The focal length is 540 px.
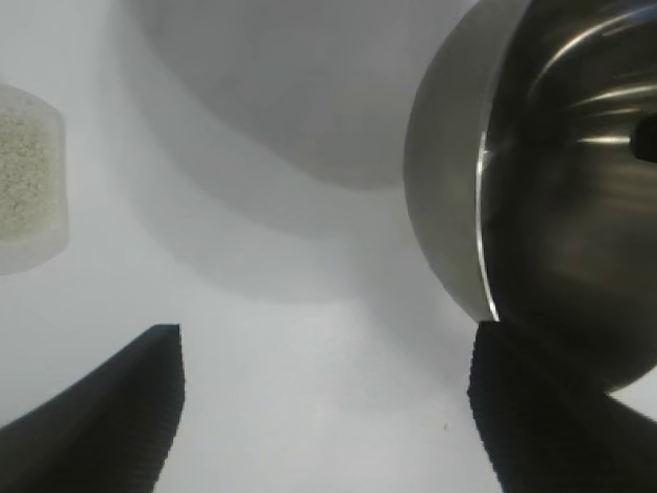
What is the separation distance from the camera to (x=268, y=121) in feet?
0.995

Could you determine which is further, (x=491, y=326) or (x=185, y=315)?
(x=185, y=315)

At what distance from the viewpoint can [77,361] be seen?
0.958 feet

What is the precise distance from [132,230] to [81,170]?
0.127 feet

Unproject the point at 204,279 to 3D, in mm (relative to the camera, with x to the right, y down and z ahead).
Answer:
(-70, 19, 307)

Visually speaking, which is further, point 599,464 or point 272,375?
point 272,375

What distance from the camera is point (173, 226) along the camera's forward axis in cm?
29.2

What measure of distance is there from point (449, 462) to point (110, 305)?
27.7cm

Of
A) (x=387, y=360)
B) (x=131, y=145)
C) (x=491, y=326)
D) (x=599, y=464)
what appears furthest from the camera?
(x=387, y=360)

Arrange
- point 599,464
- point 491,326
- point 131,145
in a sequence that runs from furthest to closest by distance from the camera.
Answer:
point 131,145
point 491,326
point 599,464

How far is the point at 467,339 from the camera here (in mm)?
408

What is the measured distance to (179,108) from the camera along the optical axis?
0.287m

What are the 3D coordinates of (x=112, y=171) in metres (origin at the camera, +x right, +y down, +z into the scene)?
(-0.111, -0.039, 0.279)

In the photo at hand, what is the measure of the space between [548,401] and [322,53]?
0.258 m

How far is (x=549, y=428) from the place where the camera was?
0.288ft

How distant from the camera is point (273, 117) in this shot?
0.304m

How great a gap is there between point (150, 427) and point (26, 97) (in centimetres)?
21.6

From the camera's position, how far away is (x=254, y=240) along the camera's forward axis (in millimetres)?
316

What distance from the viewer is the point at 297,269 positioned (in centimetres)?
33.2

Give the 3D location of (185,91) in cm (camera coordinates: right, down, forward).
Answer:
(-7.6, -8.2, 28.7)

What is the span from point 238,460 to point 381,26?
0.279 m

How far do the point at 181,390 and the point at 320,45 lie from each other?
23.2 centimetres
